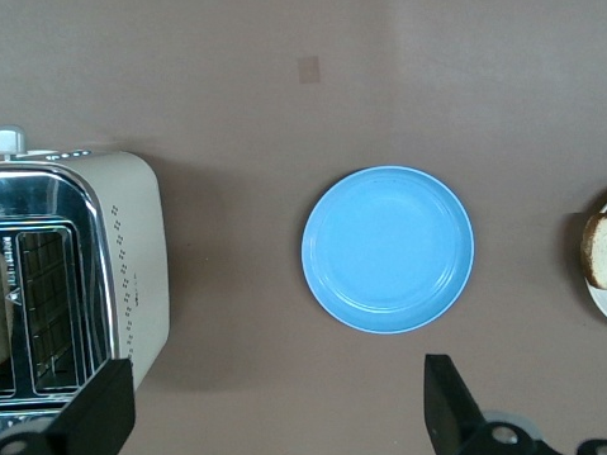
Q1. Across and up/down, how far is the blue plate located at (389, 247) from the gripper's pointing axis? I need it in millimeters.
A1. Move 99 mm right and 53 mm down.

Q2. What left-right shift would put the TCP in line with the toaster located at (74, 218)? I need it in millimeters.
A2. Around 180 mm left.

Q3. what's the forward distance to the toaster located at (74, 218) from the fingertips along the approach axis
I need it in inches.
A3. About 8.9 in along the axis.

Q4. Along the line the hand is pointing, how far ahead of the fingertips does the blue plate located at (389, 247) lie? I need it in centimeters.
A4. It's 41.2 cm.

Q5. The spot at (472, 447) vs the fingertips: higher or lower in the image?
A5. In the image, the spot at (472, 447) appears lower than the fingertips.

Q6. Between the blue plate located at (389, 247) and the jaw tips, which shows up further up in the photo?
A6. The blue plate located at (389, 247) is further up in the photo.

